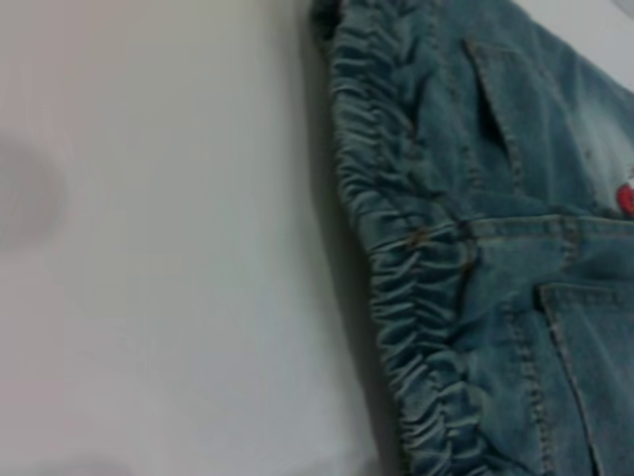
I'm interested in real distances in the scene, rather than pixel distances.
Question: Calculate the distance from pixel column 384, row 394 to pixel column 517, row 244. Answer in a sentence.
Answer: A string stretched from pixel column 384, row 394 to pixel column 517, row 244 would measure 108 mm.

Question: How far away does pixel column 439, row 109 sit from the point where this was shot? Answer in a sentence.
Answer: In camera coordinates, pixel column 439, row 109 has a depth of 298 mm.

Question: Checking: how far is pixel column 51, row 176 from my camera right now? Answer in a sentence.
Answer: The camera sees pixel column 51, row 176 at a depth of 170 mm.

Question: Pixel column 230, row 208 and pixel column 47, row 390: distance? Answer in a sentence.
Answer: The 3D distance between pixel column 230, row 208 and pixel column 47, row 390 comes to 86 mm.

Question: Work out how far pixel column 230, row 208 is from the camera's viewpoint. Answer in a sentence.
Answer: Pixel column 230, row 208 has a depth from the camera of 212 mm.

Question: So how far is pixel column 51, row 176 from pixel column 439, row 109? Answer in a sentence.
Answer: The distance from pixel column 51, row 176 to pixel column 439, row 109 is 193 mm.

